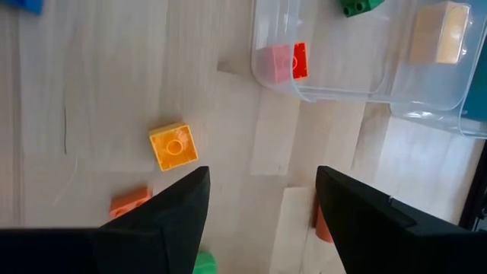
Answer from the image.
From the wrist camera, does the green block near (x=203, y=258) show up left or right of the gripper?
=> Left!
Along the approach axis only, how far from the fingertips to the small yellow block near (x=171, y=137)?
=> Roughly 92 mm.
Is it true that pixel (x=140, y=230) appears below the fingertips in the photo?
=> Yes.
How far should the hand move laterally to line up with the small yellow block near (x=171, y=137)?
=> Approximately 70 mm to the left.
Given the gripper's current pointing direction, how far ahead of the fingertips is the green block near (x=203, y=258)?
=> 91 mm along the approach axis.
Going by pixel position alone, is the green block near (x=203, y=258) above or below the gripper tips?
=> The green block near (x=203, y=258) appears below the gripper tips in the camera image.
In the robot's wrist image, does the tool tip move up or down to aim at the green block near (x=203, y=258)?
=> Head down to aim at the green block near (x=203, y=258).
